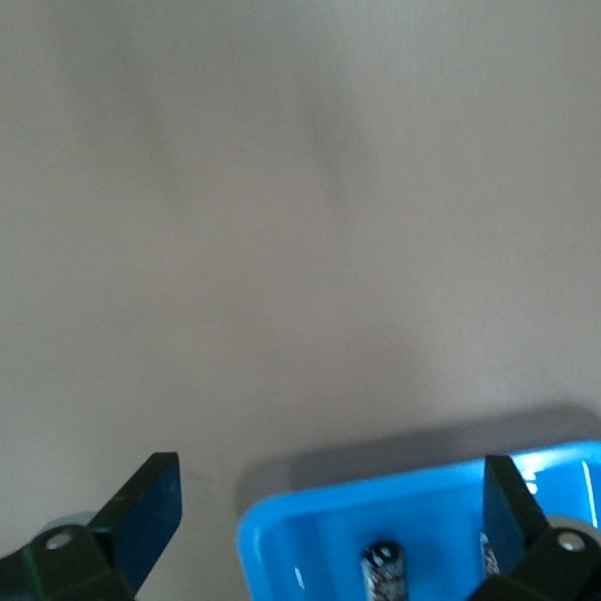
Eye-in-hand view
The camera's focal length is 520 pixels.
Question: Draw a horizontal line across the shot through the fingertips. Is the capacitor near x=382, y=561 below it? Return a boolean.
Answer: True.

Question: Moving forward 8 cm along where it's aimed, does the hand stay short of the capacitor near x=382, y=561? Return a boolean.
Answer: True

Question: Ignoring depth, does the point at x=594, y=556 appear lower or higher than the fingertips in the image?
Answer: In the image, the point at x=594, y=556 appears lower than the fingertips.

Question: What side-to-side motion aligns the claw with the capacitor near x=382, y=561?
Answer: That's 2.2 cm right.

